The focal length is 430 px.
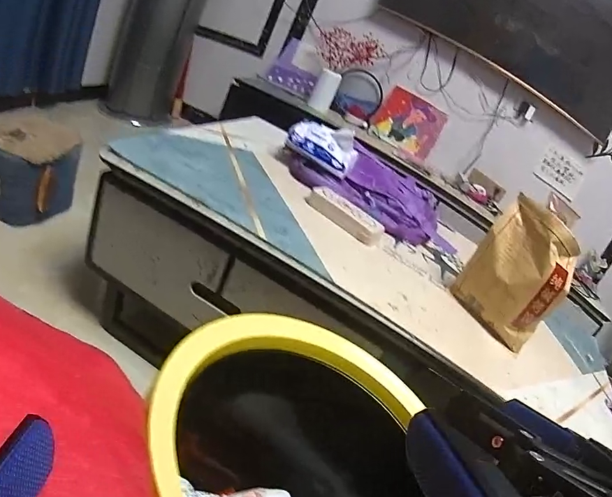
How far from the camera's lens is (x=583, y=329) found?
116.9 centimetres

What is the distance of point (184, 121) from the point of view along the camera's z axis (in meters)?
2.391

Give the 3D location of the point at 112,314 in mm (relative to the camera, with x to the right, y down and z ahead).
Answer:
(-432, 143, 887)

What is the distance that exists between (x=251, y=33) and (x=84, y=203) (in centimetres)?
138.9

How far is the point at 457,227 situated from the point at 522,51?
916 mm

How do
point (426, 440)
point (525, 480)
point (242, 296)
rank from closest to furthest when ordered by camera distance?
point (426, 440)
point (525, 480)
point (242, 296)

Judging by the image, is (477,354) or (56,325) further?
(56,325)

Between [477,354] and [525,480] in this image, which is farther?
[477,354]

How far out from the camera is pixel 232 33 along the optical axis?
2150mm

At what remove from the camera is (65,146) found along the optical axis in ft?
3.560

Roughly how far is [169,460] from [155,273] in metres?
0.621

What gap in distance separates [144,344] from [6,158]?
0.652 metres

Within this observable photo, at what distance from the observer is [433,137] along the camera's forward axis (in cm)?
195.0

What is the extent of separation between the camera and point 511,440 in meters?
0.152

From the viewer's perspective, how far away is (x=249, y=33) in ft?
6.971

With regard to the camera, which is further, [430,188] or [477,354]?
[430,188]

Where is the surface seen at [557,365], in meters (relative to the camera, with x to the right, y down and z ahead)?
(0.576, 0.234, 0.822)

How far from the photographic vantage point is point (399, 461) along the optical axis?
0.354 meters

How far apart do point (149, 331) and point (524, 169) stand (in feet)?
5.996

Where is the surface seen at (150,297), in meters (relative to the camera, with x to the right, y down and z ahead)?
(-0.304, 0.094, 0.803)

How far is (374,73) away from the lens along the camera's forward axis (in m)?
1.990

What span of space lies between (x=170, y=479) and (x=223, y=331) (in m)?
0.133

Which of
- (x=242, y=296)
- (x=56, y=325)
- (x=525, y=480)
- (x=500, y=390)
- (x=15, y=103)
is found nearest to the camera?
(x=525, y=480)
